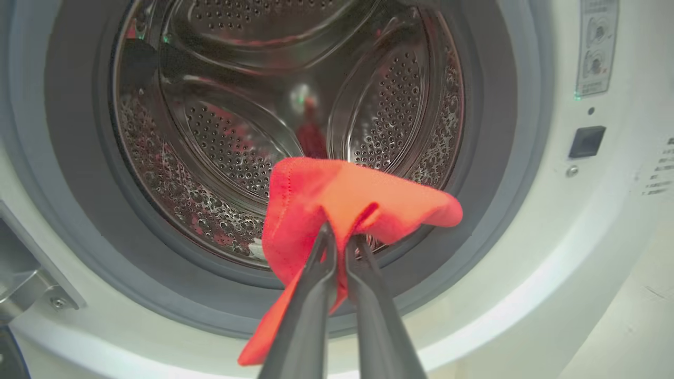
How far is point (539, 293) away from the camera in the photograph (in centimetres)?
19.3

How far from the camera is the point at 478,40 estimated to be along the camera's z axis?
0.147 meters

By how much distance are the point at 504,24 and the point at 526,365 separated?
303 mm

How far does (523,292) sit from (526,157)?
0.109 metres

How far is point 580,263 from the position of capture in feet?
0.578

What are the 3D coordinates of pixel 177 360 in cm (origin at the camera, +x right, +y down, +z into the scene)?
(-13.0, 13.1, 20.4)

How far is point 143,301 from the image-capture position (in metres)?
0.182

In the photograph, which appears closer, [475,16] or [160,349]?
[475,16]

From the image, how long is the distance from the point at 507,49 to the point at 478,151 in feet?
0.222

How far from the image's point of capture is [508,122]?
15.5cm

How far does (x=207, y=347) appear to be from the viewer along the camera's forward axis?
208mm

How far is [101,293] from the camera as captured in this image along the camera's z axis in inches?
6.87

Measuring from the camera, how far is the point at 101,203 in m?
0.162

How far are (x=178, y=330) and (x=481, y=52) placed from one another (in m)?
0.291

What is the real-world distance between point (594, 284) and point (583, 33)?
16.8 centimetres

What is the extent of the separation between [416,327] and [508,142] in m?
0.160

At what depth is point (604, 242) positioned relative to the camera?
0.166 meters

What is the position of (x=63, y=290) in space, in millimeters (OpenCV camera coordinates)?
(-190, 63, 167)

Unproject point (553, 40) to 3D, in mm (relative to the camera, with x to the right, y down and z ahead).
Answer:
(113, -84, 127)

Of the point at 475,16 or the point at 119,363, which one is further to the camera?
the point at 119,363
